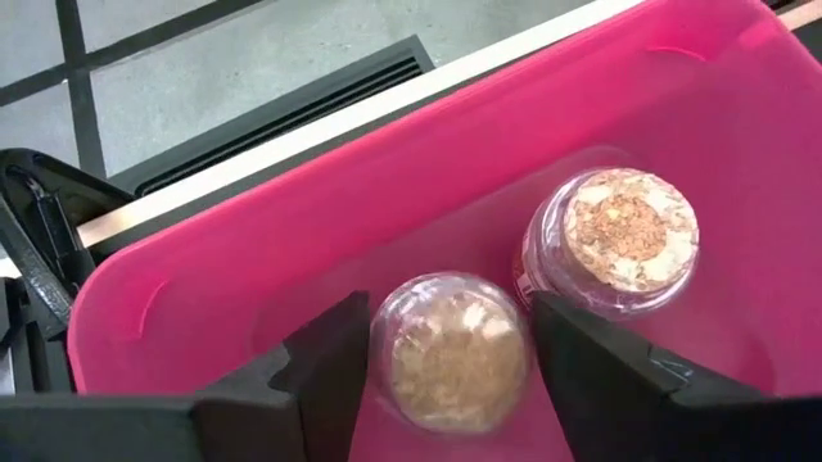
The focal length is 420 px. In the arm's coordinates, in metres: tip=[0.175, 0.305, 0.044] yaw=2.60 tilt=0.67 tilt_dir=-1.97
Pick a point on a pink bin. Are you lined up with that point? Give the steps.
Pink bin: pixel (681, 87)
Spot straight below the gripper: (452, 307)
Gap right in the picture ≈ 0.070 m
Gap up in the picture ≈ 0.063 m
Picture right, in the arm's axes = (cos(yaw), sin(yaw)) = (cos(2.60), sin(2.60)) = (-0.857, 0.516)
Picture up, in the arm's axes = (-sin(yaw), cos(yaw)) = (-0.516, -0.857)
Move = gap right · picture right + gap up · picture up = 0.070 · (-0.857, 0.516) + 0.063 · (-0.516, -0.857) = (-0.092, -0.018) m
Target = tip + move = (0.175, 0.305) + (-0.092, -0.018) = (0.083, 0.287) m
Length of the move = √((-0.092)² + (-0.018)²) = 0.094 m
Lined up (within 0.02 m)? 0.094 ≥ 0.02, so no
